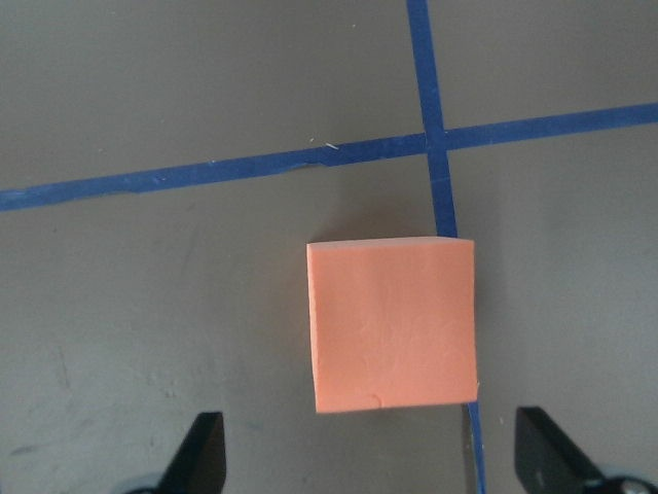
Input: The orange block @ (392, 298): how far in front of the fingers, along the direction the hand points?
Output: About 0.015m, forward only.
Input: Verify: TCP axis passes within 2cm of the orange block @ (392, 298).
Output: No.
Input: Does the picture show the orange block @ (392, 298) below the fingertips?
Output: No.
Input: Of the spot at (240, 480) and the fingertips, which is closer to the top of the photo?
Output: The fingertips are closer to the top edge than the spot at (240, 480).
